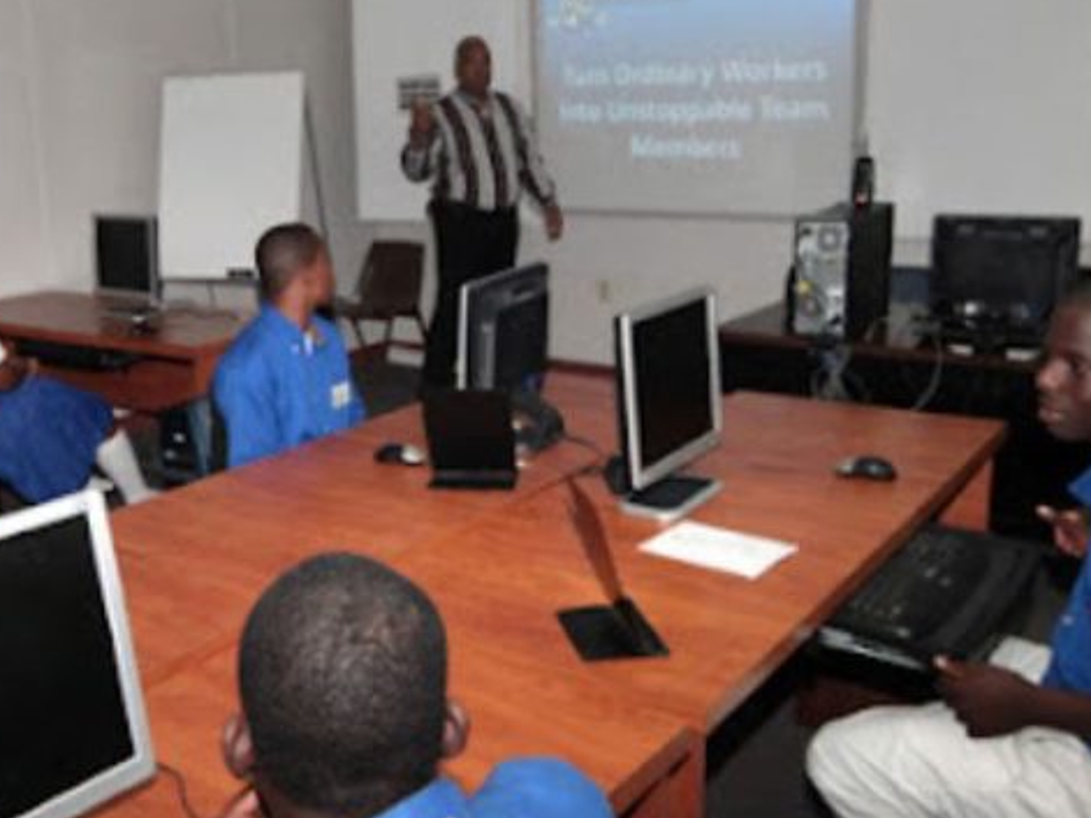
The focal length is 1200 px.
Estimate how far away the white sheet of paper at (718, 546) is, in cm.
234.0
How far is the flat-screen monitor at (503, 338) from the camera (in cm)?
302.0
